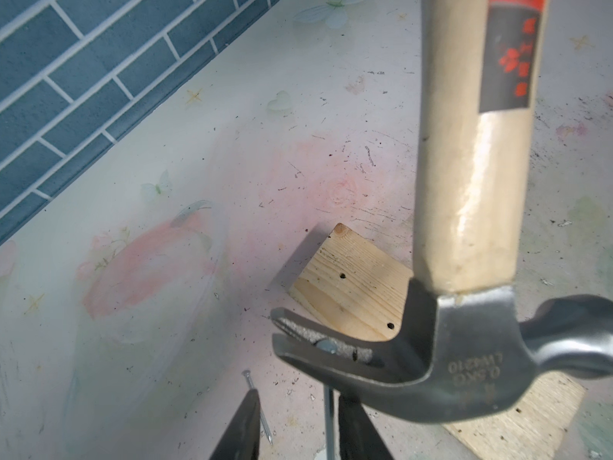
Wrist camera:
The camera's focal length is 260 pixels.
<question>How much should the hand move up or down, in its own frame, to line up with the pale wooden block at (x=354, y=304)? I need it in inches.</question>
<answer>down 1.8 in</answer>
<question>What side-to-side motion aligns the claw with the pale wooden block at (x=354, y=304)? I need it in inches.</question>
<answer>right 1.8 in</answer>
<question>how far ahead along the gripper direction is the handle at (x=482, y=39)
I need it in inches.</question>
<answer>0.6 in</answer>
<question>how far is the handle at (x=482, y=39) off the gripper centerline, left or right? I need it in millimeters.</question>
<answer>right 45 mm</answer>
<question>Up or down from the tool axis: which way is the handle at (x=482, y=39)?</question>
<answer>up</answer>
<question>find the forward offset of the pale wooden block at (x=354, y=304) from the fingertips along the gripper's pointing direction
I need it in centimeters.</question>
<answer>10.6 cm</answer>
